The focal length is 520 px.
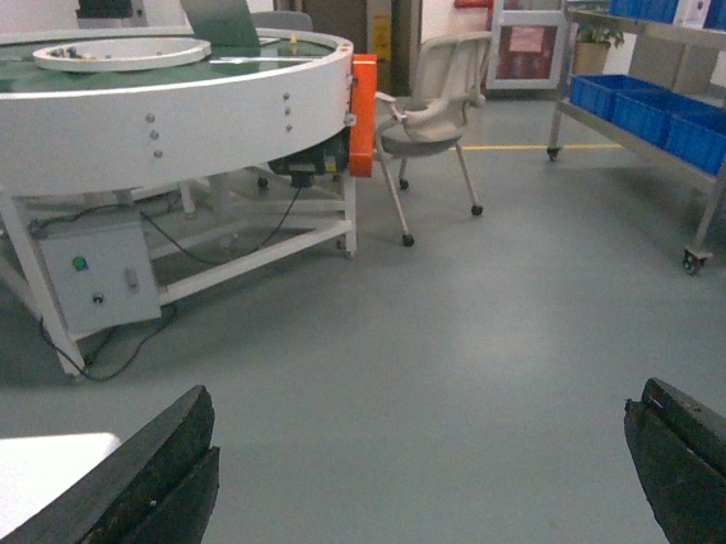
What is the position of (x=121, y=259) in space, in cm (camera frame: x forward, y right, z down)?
(147.5, -67.6, -3.5)

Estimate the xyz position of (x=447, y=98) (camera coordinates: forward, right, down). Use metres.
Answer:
(2.119, 0.351, -0.714)

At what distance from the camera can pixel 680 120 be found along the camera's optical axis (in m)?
2.169

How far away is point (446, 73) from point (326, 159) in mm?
635

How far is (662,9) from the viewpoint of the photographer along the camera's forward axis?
7.821ft

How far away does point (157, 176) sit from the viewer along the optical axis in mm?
1339

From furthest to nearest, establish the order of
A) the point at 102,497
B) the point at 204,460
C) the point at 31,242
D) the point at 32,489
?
the point at 31,242 > the point at 32,489 > the point at 204,460 > the point at 102,497

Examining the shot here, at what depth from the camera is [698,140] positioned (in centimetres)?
207.3

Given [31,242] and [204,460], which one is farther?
[31,242]

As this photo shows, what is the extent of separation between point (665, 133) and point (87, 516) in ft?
8.887

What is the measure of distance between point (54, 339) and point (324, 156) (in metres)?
1.035

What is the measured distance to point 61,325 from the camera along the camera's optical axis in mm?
1491

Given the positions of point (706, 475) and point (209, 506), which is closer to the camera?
point (706, 475)

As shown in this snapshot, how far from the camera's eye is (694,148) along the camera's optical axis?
2.102 meters

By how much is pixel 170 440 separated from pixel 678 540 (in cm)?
8.7

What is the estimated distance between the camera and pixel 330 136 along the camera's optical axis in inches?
67.84

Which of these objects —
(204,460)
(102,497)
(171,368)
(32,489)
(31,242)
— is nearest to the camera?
(102,497)

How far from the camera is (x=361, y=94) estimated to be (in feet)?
6.071

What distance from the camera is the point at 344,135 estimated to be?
1876 mm

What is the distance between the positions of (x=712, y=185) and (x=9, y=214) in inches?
92.14

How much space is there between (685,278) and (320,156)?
5.081 ft

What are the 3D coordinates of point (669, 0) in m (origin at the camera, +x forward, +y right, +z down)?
(2.321, 1.409, -1.252)

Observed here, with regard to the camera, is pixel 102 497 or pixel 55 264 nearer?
pixel 102 497
